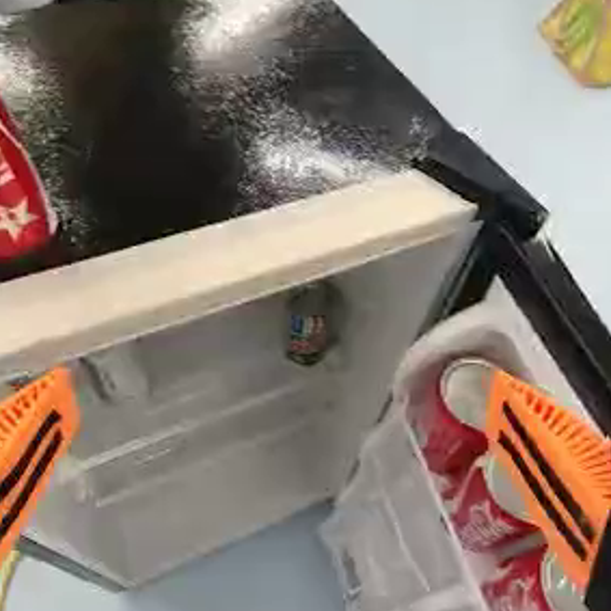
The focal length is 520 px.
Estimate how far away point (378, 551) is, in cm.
61.1
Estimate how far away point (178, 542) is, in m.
0.868
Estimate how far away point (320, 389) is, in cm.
74.0
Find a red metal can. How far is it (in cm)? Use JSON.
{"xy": [489, 514], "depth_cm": 32.9}
